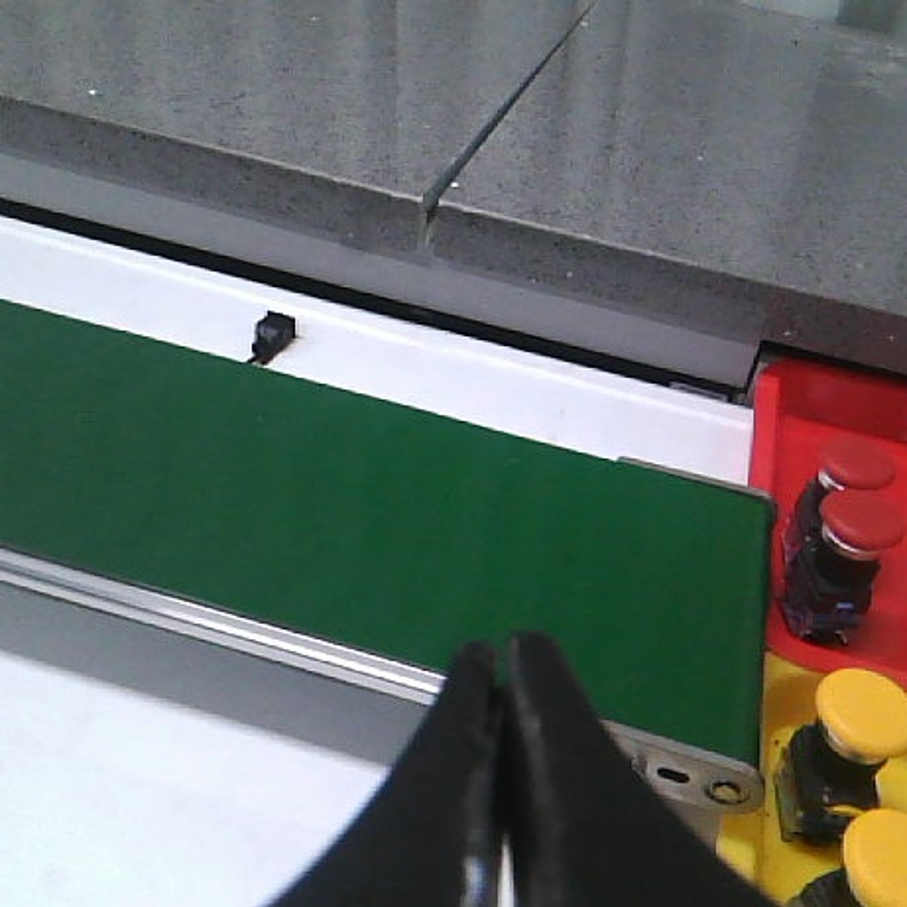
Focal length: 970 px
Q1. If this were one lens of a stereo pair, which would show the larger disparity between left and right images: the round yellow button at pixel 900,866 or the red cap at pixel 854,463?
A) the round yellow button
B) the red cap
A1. A

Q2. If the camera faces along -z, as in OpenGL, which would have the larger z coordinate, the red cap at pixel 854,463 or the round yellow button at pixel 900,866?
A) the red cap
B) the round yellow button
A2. B

